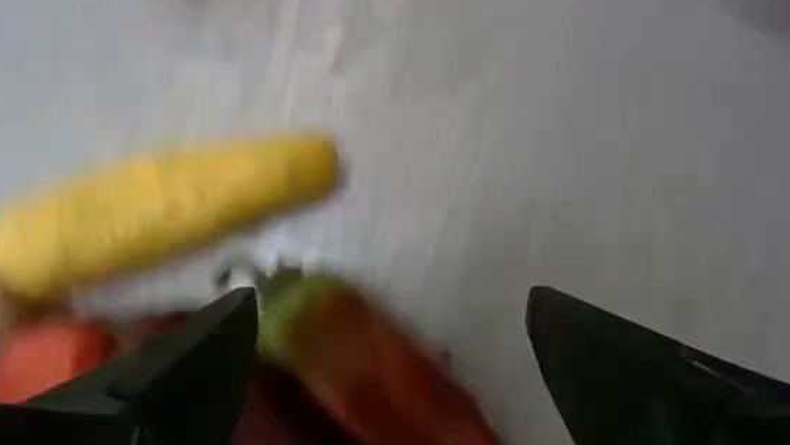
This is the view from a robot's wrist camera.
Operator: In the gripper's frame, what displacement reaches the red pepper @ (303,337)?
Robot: Left by 0.024m, then down by 0.022m, then forward by 0.023m.
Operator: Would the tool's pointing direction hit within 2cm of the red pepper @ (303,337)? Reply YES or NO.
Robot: NO.
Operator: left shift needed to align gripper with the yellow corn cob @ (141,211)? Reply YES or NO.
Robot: YES.
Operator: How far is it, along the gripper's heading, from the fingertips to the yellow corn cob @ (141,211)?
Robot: 0.045m.
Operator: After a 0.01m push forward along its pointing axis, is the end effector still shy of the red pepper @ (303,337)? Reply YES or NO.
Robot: YES.
